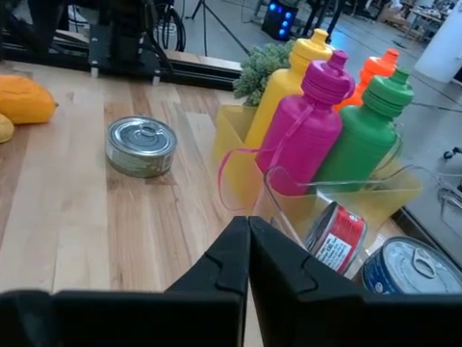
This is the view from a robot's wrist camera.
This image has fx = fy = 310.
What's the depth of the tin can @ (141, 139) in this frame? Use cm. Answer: 39 cm
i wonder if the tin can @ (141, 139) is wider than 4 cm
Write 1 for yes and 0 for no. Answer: 1
